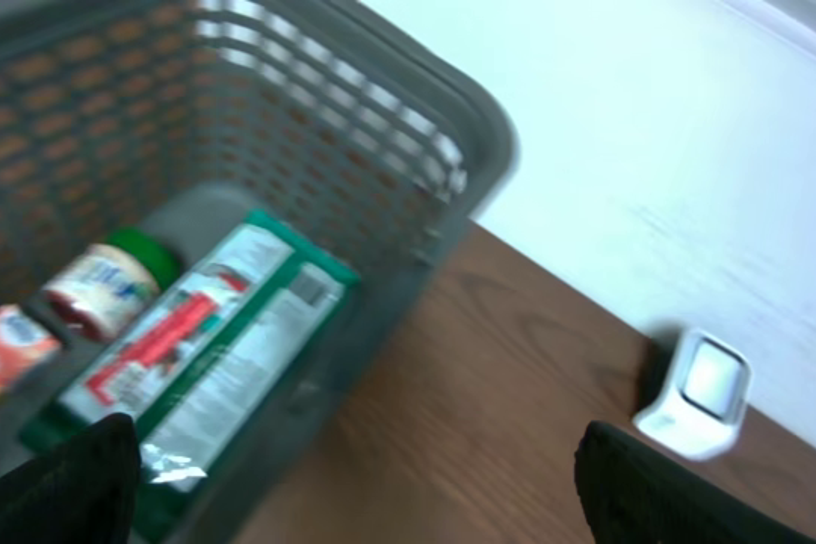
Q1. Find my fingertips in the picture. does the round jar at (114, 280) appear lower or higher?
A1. Higher.

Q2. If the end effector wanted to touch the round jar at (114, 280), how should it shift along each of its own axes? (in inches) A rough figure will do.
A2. 8 inches to the left, then 4 inches down, then 11 inches forward.

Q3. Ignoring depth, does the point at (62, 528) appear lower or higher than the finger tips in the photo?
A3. Lower.

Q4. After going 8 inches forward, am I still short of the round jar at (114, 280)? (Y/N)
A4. Y.

